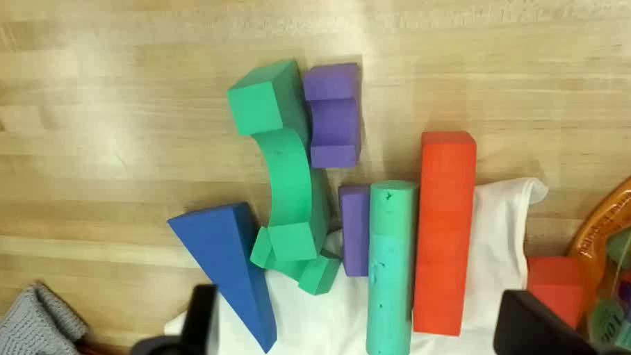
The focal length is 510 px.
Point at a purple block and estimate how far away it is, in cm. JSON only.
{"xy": [354, 195], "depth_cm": 43.1}
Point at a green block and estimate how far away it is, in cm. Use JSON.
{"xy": [267, 108], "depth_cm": 37.2}
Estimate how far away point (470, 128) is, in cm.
41.7
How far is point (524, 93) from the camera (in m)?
0.394
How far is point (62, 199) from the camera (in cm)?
56.6
